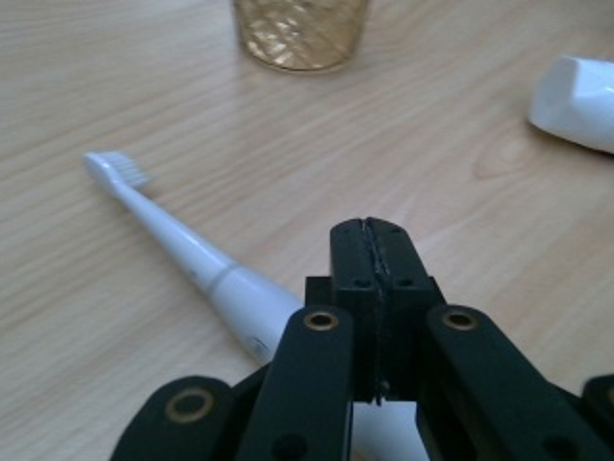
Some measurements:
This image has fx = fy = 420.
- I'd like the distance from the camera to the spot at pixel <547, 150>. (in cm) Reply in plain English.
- Looking through the camera, the spot at pixel <547, 150> is about 20.8 centimetres away.
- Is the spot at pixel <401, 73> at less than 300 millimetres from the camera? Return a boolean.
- true
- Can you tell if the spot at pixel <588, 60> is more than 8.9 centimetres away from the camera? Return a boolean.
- true
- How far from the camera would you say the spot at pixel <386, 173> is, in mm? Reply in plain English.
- The spot at pixel <386, 173> is at a depth of 192 millimetres.
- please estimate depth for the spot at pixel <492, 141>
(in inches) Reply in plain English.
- The spot at pixel <492, 141> sits 8.2 inches from the camera.
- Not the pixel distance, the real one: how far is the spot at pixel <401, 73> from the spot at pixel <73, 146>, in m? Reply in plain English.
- The estimated distance from the spot at pixel <73, 146> to the spot at pixel <401, 73> is 0.170 metres.
